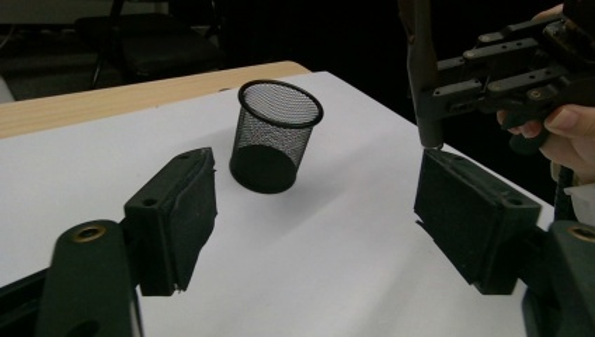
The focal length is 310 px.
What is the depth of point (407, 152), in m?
0.507
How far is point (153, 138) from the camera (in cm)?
36.9
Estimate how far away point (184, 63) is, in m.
1.043
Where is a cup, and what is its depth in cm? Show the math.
Location: (281, 113)
Edge pixels: (269, 192), (283, 82)
Span in the image = sqrt((283 - 269)^2 + (192 - 82)^2) = 111 px
True span: about 12.7 cm
Depth = focal length * true span / span in the image = 310 * 12.7 / 111 = 35.5 cm
